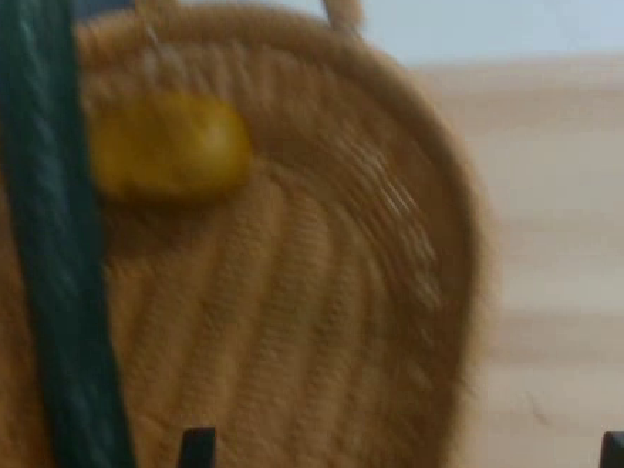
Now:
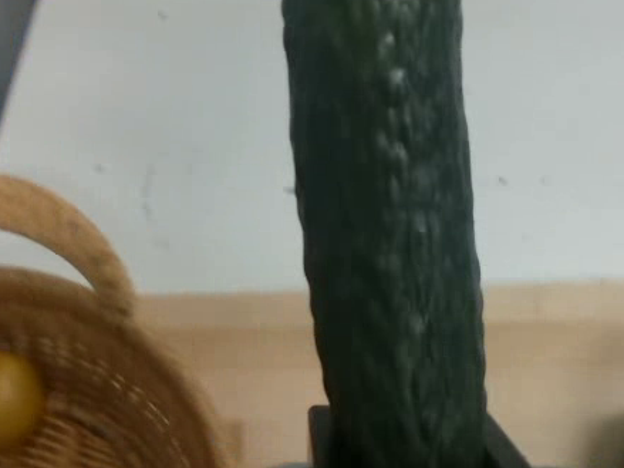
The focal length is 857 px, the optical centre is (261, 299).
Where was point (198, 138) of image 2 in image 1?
out of view
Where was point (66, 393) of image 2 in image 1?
[274, 146]
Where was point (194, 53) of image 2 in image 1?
out of view
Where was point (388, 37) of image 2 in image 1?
out of view
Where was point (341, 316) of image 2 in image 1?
moved
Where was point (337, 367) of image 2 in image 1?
moved
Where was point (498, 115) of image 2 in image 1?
out of view
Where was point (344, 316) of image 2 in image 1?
moved
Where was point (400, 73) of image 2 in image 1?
out of view
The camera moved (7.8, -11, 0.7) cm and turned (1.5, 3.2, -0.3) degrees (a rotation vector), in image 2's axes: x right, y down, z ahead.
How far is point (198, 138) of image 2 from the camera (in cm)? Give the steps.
Same point in image 1: out of view, so can't triangulate
Depth ~ 48.9 cm
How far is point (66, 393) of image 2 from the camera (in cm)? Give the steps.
Same point in image 1: (274, 146)
Lens distortion: small
With the camera's turn undone = (274, 146) rotated by (-1.5, -3.2, 0.3) degrees = (227, 169)
Parallax in y = 169 - 393 = -224 px
Pixels from centre = 169 - 299 = -130 px
Depth = (focal length * move down - pixels from centre * move ahead) / parallax = (857 * (-11) - (-130) * 0.7) / (-224) = (-9427 - (-91)) / (-224) = -9336 / (-224) = 41.7 cm
